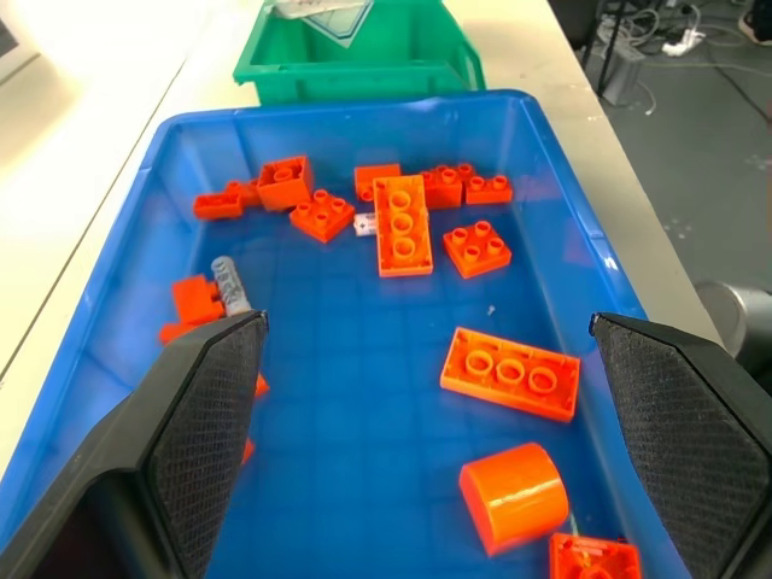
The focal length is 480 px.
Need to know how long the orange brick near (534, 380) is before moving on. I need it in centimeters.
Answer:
5.9 cm
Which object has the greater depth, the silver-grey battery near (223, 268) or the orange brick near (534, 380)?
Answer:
the silver-grey battery
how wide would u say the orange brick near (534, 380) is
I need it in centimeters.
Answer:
3.0 cm
